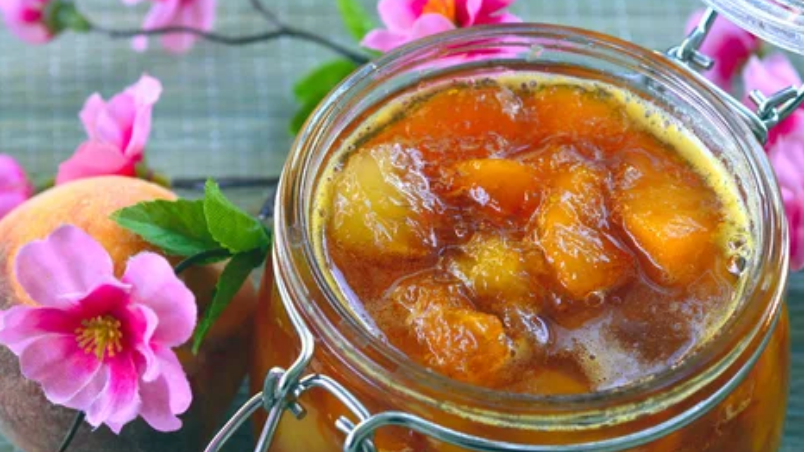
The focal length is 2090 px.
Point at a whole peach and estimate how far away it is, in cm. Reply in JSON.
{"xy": [26, 394], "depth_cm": 43.6}
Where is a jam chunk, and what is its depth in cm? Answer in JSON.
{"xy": [580, 233], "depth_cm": 39.5}
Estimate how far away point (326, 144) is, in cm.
41.4
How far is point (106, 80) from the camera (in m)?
0.539
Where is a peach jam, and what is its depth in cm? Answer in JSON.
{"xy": [532, 233], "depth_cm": 39.9}
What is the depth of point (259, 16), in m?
0.557
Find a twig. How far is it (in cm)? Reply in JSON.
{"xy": [238, 37], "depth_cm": 55.2}
